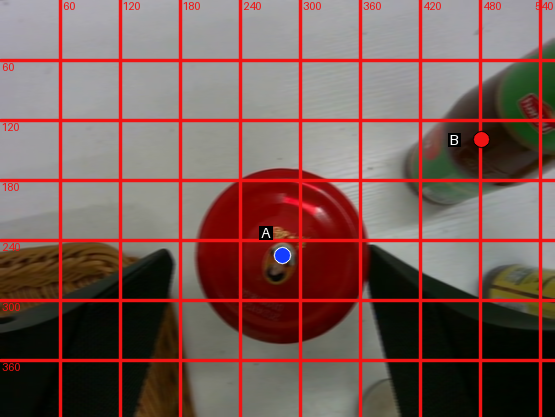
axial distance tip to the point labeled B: 1.4 inches
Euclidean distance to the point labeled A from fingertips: 0.9 inches
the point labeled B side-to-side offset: Right 3.7 inches
